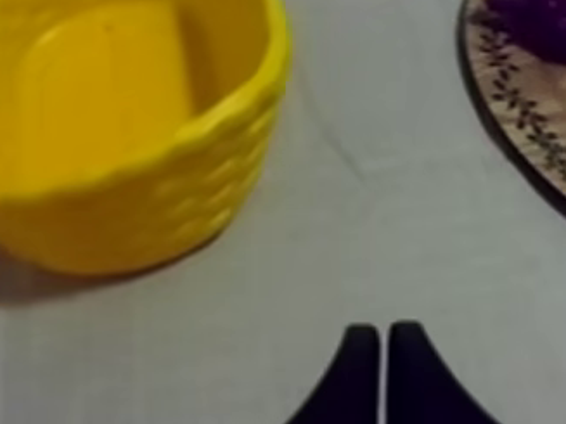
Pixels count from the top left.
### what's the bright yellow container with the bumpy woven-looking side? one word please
basket

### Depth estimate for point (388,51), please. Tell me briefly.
About 41.9 centimetres.

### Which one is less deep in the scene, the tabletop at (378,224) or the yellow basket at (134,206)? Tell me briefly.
Closer: the yellow basket

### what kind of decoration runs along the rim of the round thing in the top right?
it has a dark leafy vine pattern on a pale tan background.

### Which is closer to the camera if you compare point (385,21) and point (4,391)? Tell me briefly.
point (4,391)

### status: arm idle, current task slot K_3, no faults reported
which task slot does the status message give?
the current task slot is K_3.

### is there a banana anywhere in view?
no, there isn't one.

